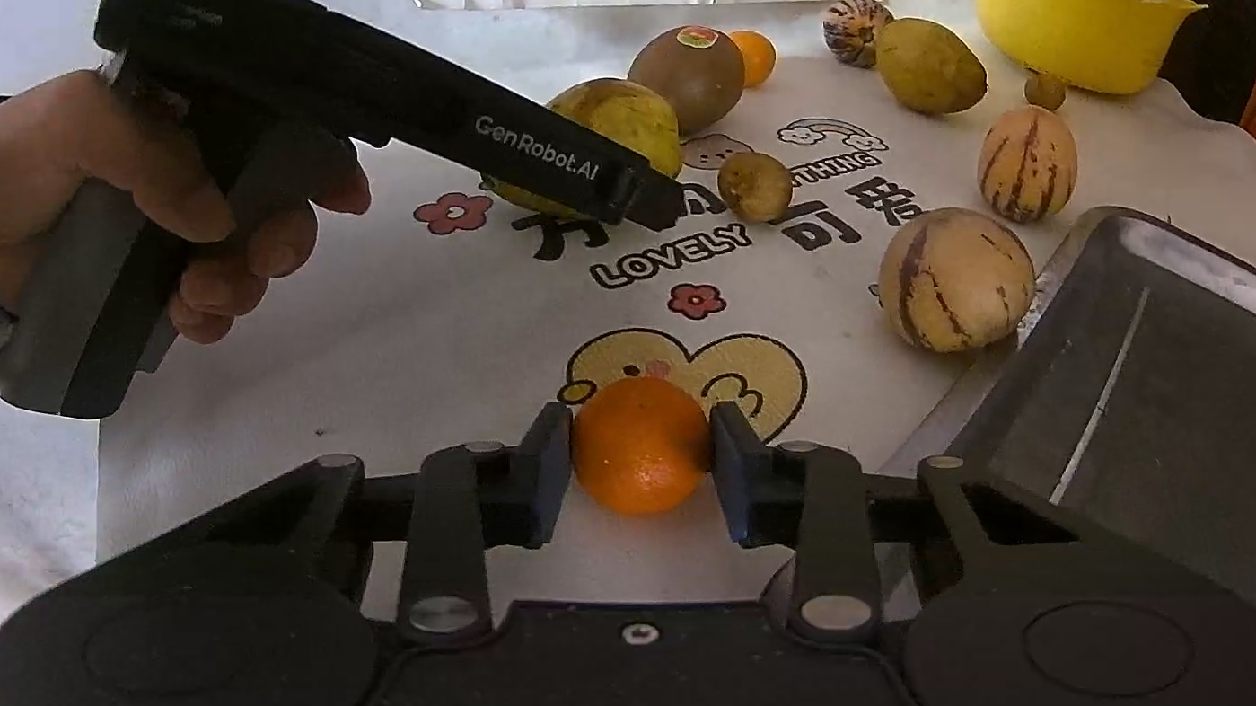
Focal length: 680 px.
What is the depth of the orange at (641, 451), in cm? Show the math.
Real size ≈ 3.2 cm
Opposite edges: (641, 376), (641, 514)
Size in the image = 514 - 376 = 138 px
Depth = focal length × real size / size in the image = 680 × 3.2 / 138 = 15.8 cm
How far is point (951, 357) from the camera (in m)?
0.20
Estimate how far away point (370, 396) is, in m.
0.18
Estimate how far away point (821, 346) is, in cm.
20.9
